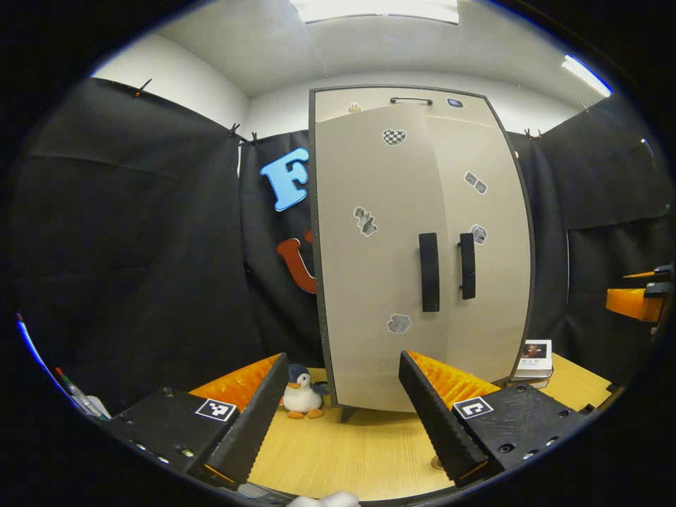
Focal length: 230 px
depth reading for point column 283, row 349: 42 inches
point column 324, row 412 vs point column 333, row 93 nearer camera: point column 333, row 93
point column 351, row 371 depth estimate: 17 inches
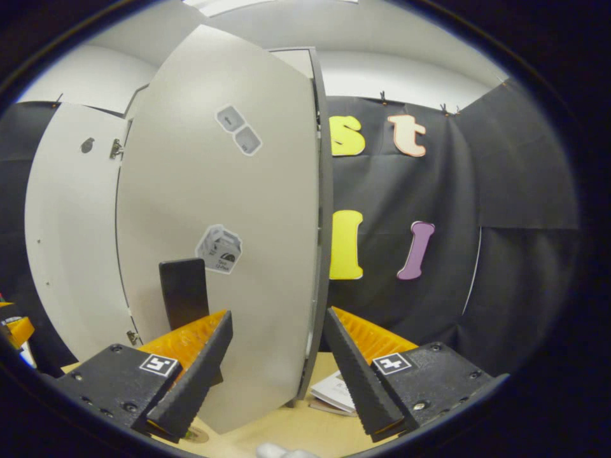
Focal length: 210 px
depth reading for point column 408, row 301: 31 inches
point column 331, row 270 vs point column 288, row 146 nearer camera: point column 288, row 146
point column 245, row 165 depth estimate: 10 inches
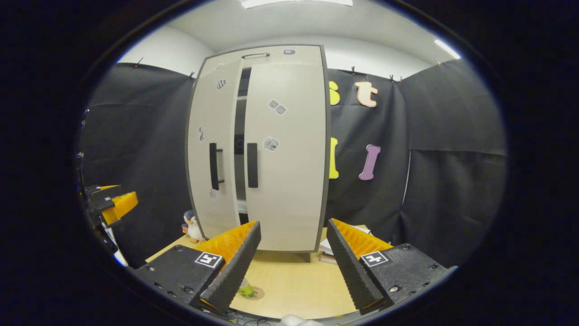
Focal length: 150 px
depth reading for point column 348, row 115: 35 inches
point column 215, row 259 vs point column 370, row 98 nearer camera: point column 215, row 259
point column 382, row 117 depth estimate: 33 inches
